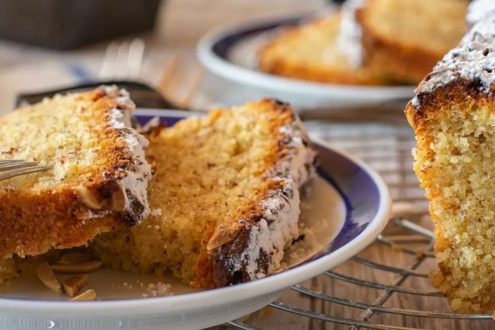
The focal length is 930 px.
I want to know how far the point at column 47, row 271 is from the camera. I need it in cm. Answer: about 38.0 centimeters
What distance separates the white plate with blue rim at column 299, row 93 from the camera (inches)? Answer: about 24.4 inches
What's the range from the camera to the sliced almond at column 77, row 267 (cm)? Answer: about 38.5 centimeters
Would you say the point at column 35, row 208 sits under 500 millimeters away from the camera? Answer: yes
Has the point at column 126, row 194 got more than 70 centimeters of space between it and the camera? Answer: no
